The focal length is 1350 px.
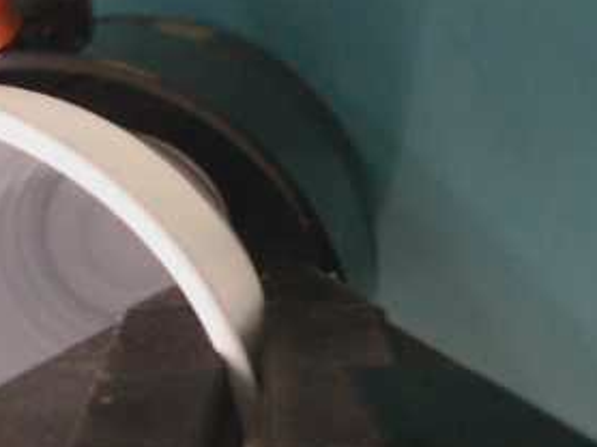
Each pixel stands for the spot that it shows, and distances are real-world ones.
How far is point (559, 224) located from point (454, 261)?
18 millimetres

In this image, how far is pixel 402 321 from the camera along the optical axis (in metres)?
0.221

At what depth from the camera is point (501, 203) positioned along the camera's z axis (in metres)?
0.215

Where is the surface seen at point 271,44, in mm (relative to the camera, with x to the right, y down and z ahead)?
(-4, -28, 211)

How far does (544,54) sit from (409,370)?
0.417 feet

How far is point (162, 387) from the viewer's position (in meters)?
0.087

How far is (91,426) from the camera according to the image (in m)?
0.079

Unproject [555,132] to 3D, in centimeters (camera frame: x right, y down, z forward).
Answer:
(4.0, -1.4, 21.1)

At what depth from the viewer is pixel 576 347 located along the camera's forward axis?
219mm

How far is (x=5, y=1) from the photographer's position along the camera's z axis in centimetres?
14.6

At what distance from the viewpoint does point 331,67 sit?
0.212 meters

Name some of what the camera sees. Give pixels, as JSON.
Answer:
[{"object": "black red handle cup holder", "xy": [267, 136]}]

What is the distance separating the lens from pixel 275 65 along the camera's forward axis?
204 millimetres
